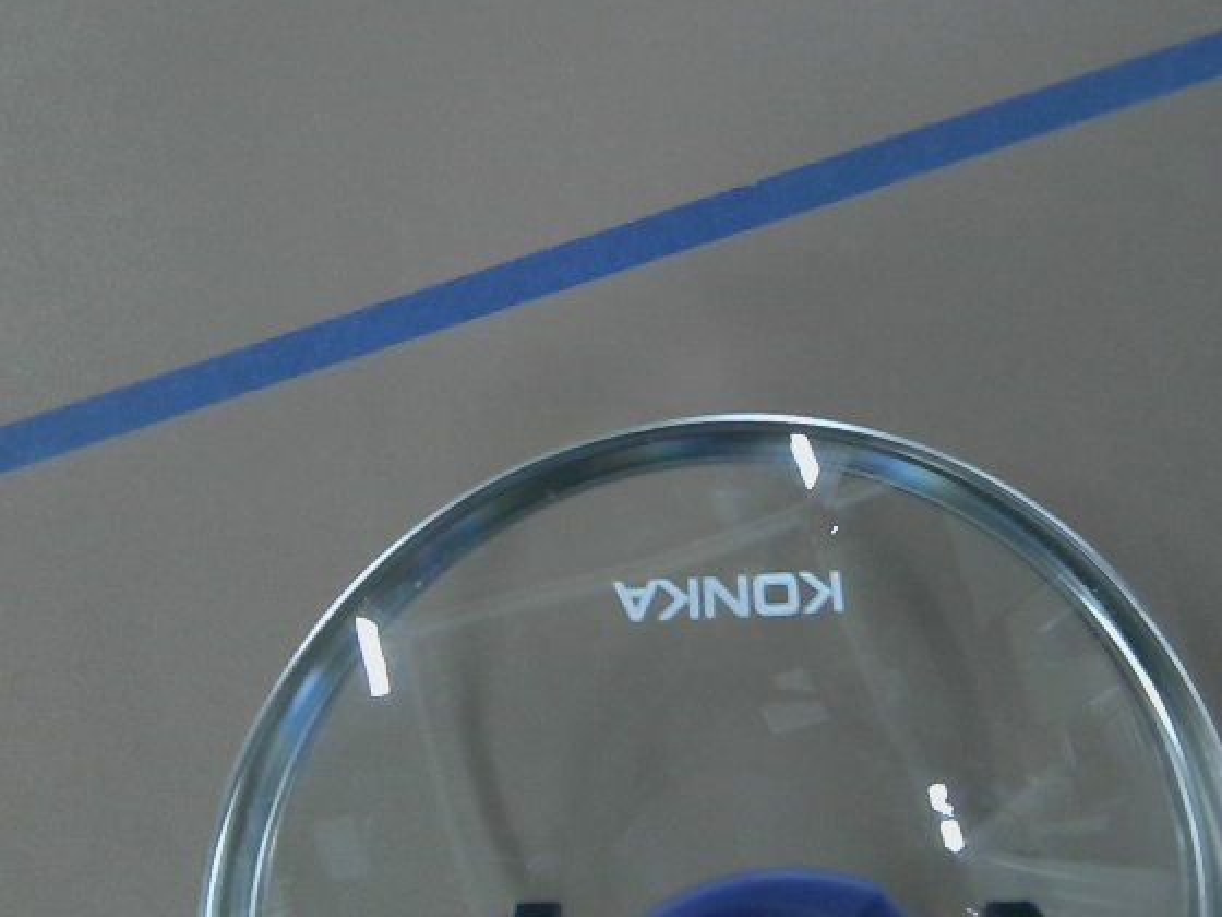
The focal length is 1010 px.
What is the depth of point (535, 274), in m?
0.23
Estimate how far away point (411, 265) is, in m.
0.23
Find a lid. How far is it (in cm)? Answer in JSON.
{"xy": [749, 664], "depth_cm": 21.1}
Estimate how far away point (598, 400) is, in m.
0.22
